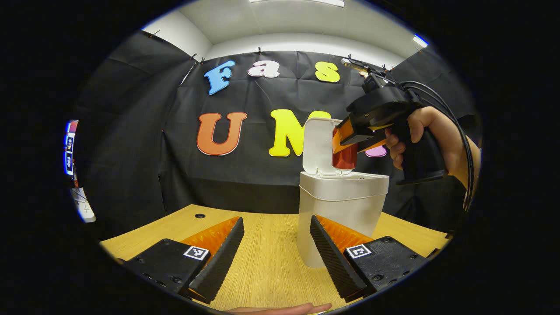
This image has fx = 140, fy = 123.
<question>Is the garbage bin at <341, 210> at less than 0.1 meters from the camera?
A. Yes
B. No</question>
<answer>B</answer>
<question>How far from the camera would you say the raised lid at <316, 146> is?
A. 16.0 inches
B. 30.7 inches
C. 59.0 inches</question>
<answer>A</answer>
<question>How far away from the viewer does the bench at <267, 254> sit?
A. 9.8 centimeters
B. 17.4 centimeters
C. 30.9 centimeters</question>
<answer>C</answer>
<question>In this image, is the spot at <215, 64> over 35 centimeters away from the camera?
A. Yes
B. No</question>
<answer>A</answer>
